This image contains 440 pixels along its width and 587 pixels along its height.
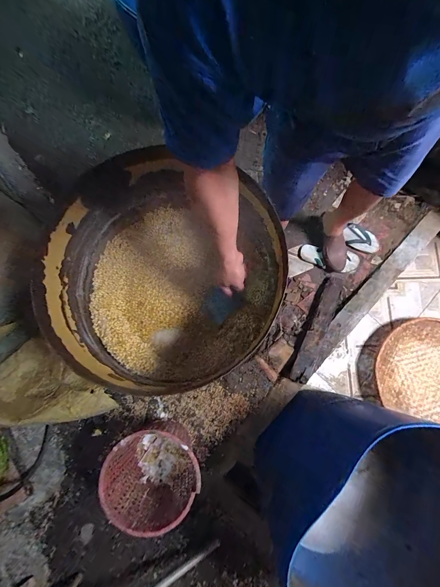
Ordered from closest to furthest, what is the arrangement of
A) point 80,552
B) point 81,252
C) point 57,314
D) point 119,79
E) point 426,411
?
1. point 57,314
2. point 81,252
3. point 80,552
4. point 426,411
5. point 119,79

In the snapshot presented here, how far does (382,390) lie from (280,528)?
0.795 m

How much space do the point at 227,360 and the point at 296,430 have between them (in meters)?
0.451

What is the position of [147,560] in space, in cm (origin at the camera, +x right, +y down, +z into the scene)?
(-26.7, 98.1, 94.7)

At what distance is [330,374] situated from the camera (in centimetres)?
125.5

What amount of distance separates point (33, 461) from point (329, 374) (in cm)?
129.3

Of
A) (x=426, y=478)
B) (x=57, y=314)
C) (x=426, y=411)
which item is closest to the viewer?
(x=57, y=314)

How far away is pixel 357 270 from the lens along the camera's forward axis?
3.978 feet

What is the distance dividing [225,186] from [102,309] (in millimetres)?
557

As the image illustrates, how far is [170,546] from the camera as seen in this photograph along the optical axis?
3.139ft

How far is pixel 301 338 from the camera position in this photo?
3.689ft

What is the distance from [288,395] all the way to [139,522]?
2.150 ft

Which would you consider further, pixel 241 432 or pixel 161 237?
pixel 241 432

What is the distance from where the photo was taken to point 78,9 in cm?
143.5

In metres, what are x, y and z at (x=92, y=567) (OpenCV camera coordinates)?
(-0.468, 1.005, 0.946)

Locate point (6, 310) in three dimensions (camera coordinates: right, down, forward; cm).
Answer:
(-94.6, 7.4, 114.2)

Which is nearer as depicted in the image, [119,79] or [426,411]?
[426,411]

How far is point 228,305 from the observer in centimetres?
82.8

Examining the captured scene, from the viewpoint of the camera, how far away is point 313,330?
1.100m

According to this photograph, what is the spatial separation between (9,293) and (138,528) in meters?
1.018

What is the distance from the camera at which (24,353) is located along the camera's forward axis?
1.122 m

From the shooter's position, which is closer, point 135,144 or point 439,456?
point 439,456

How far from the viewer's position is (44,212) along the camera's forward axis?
4.255ft
